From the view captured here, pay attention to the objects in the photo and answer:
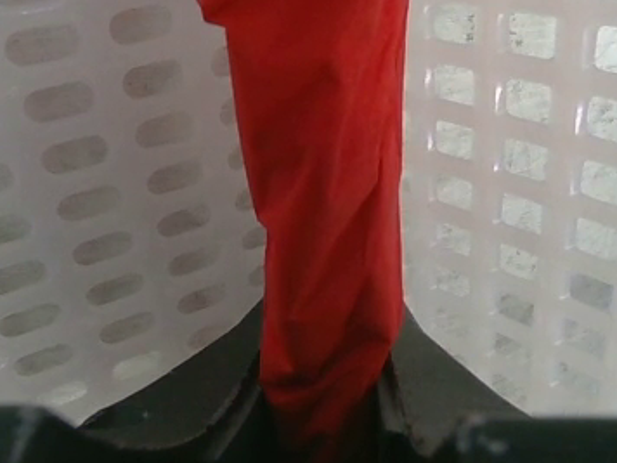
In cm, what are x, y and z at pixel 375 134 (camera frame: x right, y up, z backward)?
(0.7, 1.0, -7.0)

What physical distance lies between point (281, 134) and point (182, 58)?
0.066 meters

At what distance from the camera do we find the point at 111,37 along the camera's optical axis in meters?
0.120

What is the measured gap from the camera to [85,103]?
123 mm

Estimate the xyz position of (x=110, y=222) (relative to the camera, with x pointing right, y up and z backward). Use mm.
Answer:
(-38, 2, -135)

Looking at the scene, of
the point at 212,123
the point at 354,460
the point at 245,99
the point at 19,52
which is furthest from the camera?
the point at 212,123

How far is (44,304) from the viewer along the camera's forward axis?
5.36 inches

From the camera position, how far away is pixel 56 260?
0.437 ft

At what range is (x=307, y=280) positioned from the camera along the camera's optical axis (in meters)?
0.076

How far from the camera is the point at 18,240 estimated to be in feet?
0.420

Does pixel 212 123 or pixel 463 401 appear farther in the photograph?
pixel 212 123

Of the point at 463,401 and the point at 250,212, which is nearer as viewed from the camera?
the point at 463,401

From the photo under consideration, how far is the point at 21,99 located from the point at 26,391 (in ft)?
0.198

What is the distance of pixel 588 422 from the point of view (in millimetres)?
32

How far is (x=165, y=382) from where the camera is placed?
0.294ft

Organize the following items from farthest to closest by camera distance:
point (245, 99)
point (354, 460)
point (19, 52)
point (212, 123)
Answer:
point (212, 123)
point (19, 52)
point (354, 460)
point (245, 99)

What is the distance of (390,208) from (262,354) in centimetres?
2.9

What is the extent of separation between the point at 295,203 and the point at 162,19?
2.62 inches

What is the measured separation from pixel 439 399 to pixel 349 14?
45 mm

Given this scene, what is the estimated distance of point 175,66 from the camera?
12.7 cm

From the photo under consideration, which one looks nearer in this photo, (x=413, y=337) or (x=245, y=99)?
(x=245, y=99)

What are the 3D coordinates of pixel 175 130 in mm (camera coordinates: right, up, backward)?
(-25, 19, -133)
